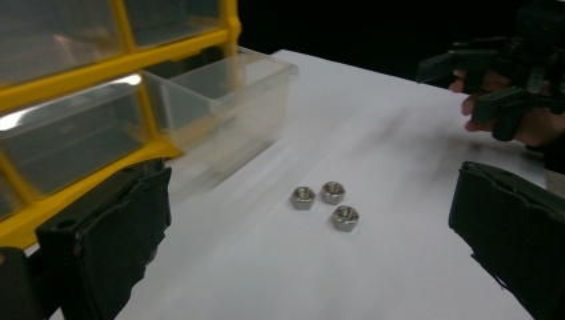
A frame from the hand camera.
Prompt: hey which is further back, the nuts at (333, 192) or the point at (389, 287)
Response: the nuts at (333, 192)

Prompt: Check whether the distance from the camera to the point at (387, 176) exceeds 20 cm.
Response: yes

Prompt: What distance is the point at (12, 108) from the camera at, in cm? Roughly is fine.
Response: 20 cm

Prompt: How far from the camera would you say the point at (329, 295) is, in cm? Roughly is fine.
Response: 22 cm

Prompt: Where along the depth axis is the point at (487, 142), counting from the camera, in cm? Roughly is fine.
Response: 39 cm

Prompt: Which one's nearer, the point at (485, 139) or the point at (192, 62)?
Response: the point at (192, 62)

